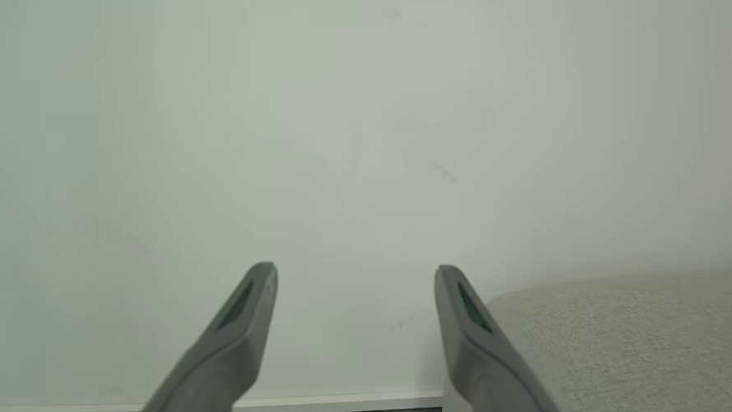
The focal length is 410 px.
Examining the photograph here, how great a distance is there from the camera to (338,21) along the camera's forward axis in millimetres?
457

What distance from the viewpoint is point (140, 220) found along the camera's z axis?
53.4 centimetres

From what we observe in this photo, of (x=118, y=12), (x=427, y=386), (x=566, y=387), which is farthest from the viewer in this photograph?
(x=427, y=386)

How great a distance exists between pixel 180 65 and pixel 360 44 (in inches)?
8.17

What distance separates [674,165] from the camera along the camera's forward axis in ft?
1.64

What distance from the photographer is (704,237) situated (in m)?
0.53

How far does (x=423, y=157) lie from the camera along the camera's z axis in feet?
1.65

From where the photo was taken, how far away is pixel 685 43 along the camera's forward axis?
45.7cm

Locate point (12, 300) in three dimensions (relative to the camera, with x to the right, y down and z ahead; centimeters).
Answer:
(-54.4, 14.3, 57.7)

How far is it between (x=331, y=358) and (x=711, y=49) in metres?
0.62

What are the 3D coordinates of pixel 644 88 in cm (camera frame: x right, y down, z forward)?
(31.8, -13.5, 47.2)

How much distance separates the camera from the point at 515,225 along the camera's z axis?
531 mm

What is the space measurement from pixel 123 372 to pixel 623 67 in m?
0.82

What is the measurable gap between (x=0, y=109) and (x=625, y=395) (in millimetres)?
717

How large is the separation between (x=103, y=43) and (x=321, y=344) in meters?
0.48

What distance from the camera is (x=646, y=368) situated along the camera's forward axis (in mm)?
273

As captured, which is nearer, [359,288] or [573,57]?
[573,57]

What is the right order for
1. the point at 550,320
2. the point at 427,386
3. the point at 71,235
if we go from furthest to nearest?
1. the point at 427,386
2. the point at 71,235
3. the point at 550,320

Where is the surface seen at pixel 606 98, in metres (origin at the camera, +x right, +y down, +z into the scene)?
(0.276, -0.124, 0.477)

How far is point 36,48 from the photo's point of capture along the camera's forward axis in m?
0.47

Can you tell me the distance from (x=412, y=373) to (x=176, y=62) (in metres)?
0.54

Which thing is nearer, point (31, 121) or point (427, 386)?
point (31, 121)

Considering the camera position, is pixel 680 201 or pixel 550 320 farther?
pixel 680 201
